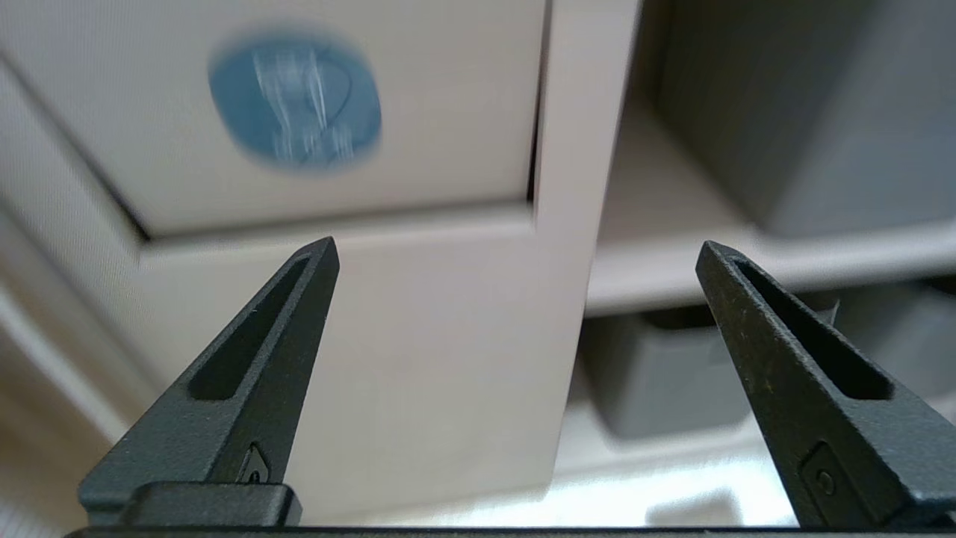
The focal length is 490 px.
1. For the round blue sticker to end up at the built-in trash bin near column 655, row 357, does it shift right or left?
Right.
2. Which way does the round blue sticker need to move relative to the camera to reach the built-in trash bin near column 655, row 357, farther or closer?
Farther.
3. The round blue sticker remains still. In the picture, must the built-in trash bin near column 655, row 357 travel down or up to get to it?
Up.
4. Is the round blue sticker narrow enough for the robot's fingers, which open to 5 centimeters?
No.
